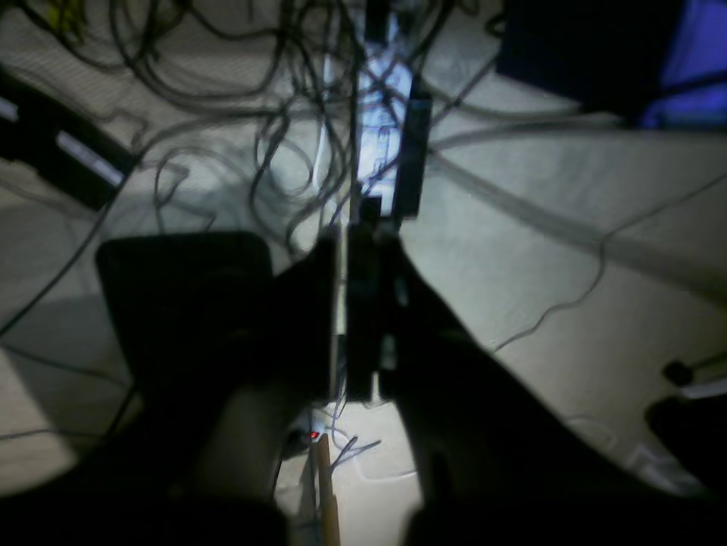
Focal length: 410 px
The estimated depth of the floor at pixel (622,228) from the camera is 66.8 centimeters.
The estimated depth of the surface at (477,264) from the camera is 67.3 centimeters.
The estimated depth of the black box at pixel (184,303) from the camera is 54.7 centimeters.
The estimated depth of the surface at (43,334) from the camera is 60.5 centimeters.
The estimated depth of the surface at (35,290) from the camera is 57.7 centimeters.
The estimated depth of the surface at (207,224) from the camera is 57.7 centimeters.
